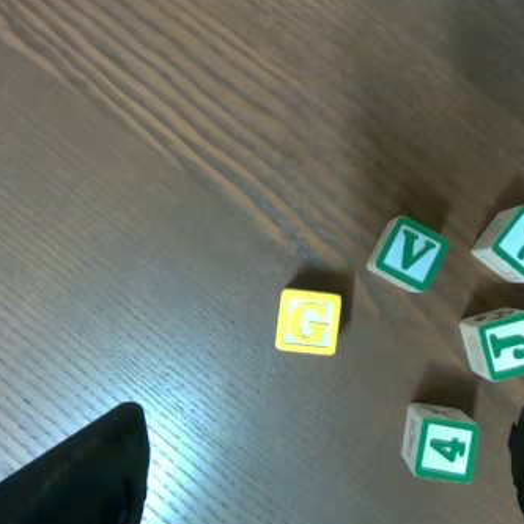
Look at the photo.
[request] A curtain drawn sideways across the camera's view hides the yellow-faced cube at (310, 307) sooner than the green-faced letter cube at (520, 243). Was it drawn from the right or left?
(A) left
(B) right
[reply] A
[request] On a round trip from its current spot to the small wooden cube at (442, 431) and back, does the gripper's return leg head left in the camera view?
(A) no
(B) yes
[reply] B
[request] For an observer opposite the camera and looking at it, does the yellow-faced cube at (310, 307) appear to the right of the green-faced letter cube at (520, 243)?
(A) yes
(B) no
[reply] A
